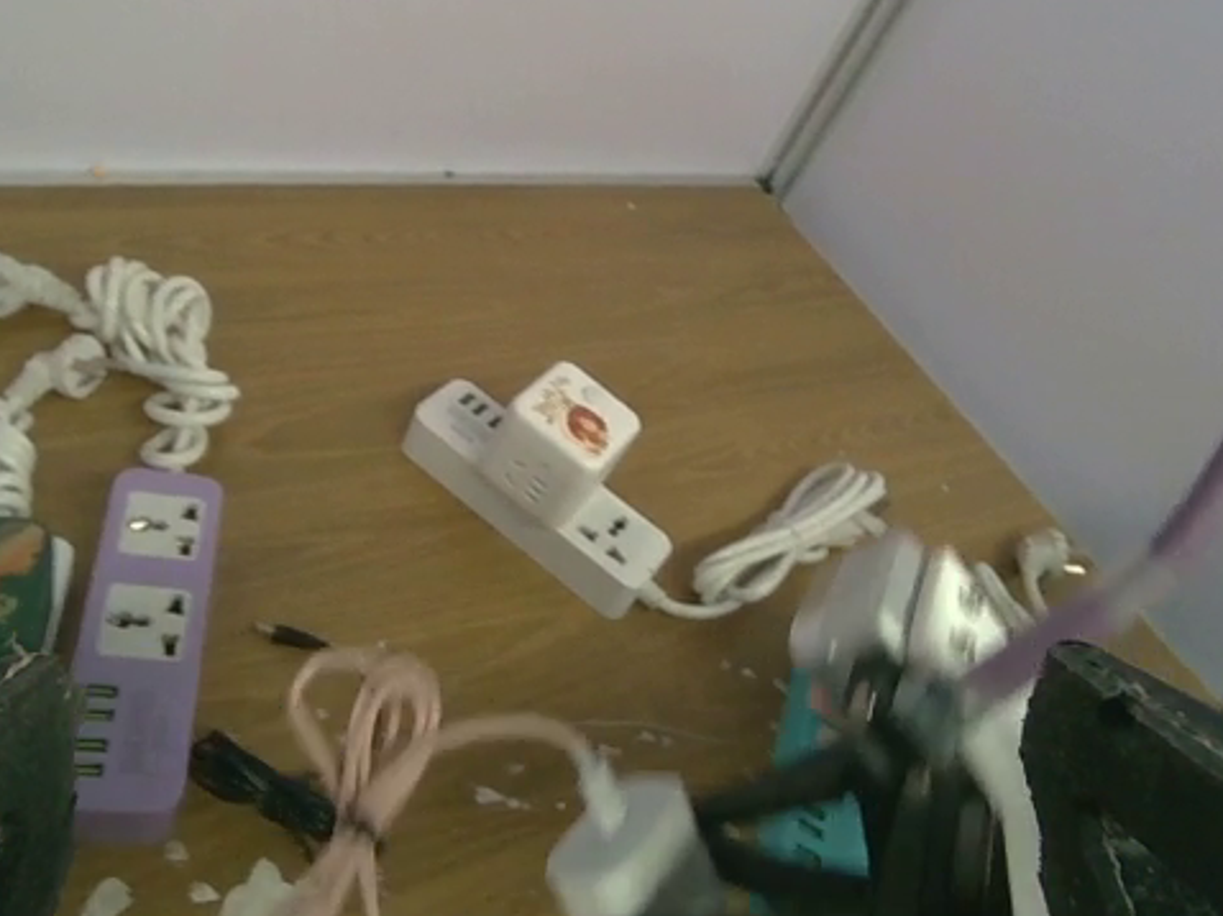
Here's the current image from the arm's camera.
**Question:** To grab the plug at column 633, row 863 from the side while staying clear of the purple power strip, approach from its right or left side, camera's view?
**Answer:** Right

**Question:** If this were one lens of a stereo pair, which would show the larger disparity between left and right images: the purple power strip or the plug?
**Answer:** The plug

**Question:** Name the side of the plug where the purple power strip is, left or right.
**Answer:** Left

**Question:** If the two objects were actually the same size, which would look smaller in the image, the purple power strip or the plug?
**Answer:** The purple power strip

